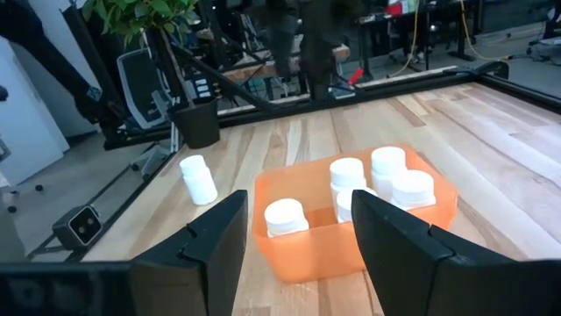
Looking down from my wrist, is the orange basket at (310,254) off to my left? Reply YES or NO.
NO
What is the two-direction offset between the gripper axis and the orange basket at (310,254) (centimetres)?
1.7cm right / 11.6cm down
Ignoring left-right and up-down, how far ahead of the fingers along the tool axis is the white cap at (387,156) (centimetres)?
16.4cm
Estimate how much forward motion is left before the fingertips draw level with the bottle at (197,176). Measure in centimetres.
29.4cm
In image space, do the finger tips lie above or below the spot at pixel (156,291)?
Above
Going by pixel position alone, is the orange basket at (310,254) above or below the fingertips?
Below
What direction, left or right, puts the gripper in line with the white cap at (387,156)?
Right
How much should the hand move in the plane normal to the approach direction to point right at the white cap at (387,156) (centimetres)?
9.3cm right / 4.1cm down
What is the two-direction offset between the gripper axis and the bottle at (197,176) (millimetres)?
134mm left / 122mm down
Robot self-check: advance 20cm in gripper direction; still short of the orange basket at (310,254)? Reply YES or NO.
NO
